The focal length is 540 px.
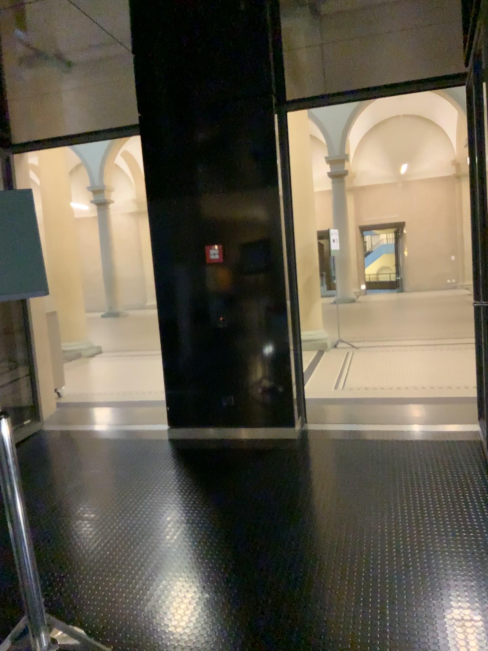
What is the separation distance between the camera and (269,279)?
4.15 meters

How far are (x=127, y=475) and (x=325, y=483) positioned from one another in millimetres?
1362

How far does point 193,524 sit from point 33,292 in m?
1.63

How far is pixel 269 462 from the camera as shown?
379 cm

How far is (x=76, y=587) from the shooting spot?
2523 millimetres

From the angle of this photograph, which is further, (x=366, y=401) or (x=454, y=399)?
(x=366, y=401)

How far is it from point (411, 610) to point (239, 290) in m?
2.55

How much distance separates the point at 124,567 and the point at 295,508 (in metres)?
0.98

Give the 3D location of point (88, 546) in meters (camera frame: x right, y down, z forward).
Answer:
(-0.81, 1.20, 2.87)

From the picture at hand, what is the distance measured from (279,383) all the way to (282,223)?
1.24m

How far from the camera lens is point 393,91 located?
4.10 meters

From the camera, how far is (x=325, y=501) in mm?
3166

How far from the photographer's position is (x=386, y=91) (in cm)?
412

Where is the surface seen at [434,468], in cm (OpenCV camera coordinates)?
(123, 96, 350)

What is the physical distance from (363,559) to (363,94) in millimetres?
3316

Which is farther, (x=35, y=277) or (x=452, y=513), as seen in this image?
(x=452, y=513)

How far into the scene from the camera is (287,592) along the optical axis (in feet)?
7.79

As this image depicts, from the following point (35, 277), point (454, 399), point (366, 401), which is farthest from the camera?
point (366, 401)

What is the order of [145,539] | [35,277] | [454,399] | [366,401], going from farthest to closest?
[366,401] → [454,399] → [145,539] → [35,277]

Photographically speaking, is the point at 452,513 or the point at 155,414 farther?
the point at 155,414

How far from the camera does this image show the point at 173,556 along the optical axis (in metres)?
2.73

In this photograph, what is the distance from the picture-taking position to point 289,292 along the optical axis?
413 cm

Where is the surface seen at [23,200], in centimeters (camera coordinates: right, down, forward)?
(-84, -45, 207)
